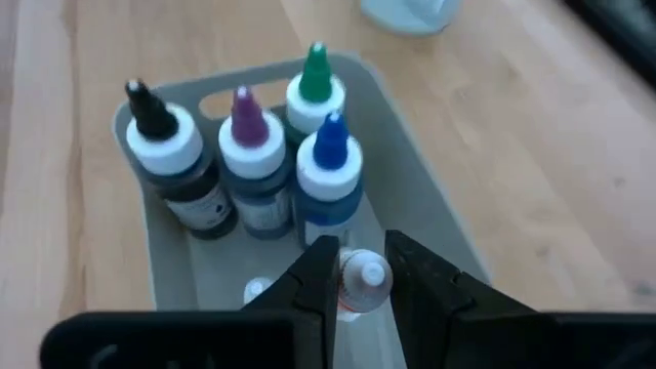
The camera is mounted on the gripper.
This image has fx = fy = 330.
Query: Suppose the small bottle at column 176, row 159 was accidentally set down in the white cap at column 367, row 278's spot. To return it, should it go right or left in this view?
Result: left
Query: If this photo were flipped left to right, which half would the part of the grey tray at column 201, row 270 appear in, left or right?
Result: right
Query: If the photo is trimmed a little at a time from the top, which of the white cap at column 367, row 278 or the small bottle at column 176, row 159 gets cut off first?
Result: the small bottle
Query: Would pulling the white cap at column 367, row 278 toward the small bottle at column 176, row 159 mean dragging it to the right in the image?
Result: no
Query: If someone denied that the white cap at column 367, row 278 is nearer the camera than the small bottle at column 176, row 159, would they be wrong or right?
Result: wrong
